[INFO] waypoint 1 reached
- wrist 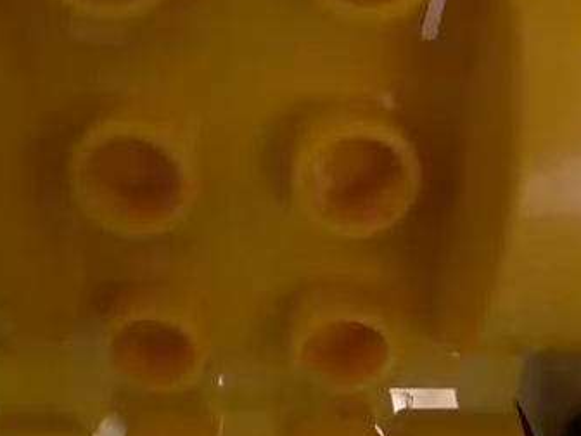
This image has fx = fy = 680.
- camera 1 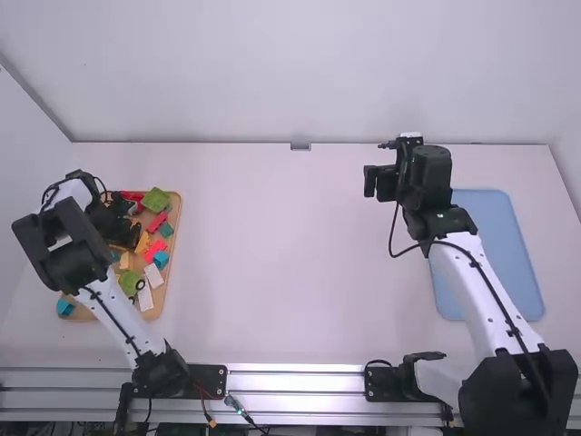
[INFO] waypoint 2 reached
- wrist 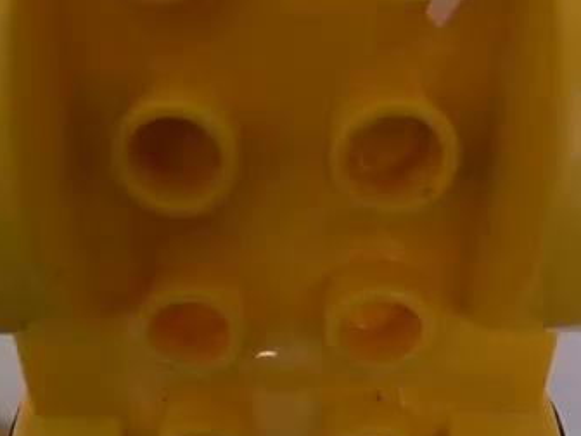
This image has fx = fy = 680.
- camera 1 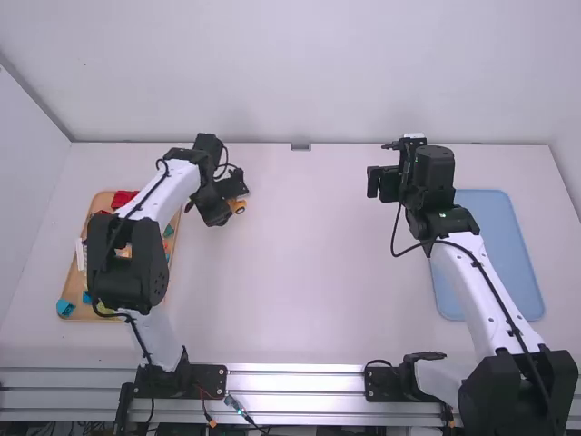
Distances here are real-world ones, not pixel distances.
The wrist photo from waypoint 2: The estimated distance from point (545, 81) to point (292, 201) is 24mm.
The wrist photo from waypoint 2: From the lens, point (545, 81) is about 52mm away.
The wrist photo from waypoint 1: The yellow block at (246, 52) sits 53mm from the camera.
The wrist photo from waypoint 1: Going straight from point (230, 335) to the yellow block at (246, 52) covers 27mm.
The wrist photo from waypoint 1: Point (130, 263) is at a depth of 61mm.
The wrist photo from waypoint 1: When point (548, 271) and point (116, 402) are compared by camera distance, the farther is point (116, 402).
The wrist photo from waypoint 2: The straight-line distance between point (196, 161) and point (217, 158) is 2mm.
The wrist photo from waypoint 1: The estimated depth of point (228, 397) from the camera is 68mm.
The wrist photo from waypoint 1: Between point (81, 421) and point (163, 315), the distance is 19mm.
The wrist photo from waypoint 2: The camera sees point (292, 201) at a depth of 64mm.
